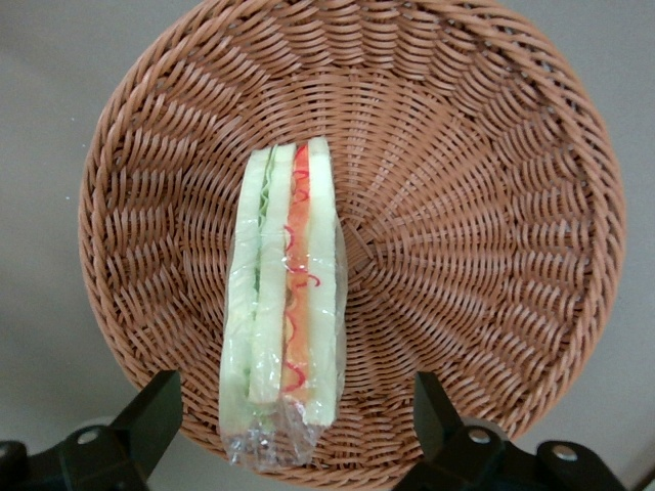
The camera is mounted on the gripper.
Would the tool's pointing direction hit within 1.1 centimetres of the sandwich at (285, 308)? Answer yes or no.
no
